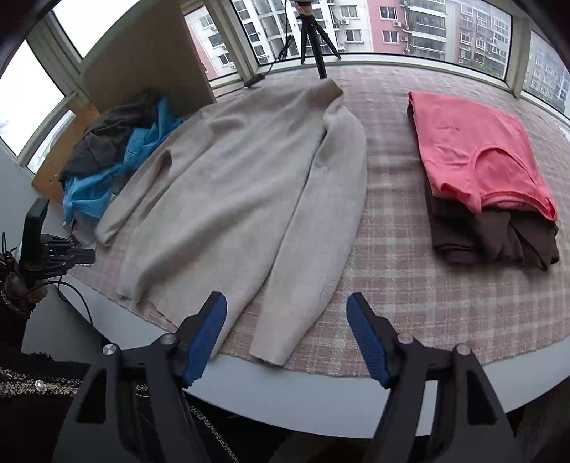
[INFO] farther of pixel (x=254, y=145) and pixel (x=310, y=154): Pixel (x=254, y=145)
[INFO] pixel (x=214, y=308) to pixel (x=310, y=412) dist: 18.7cm
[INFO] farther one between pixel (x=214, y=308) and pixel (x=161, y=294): Pixel (x=161, y=294)
